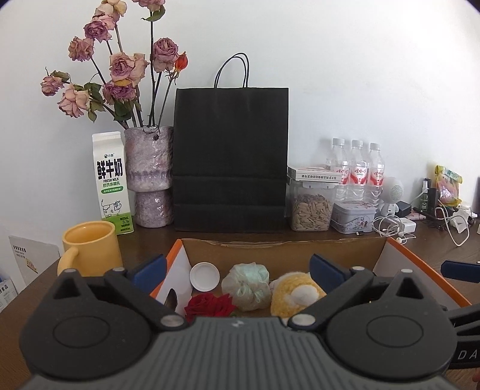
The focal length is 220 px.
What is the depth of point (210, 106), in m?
0.456
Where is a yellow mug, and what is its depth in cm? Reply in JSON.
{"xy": [89, 247], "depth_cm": 26.0}
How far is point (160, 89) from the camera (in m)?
0.520
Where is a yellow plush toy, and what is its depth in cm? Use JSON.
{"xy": [295, 295], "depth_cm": 17.9}
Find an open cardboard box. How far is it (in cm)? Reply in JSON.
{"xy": [278, 250], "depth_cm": 30.3}
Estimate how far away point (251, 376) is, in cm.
3.8
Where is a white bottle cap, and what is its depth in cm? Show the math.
Location: (205, 275)
Opposite edges: (189, 277), (220, 277)
Size in pixels = 220 - 189 = 31 px
Physical size ≈ 4.2 cm
Distance from the camera = focal length · physical size / size in pixels = 220 · 4.2 / 31 = 29.8 cm
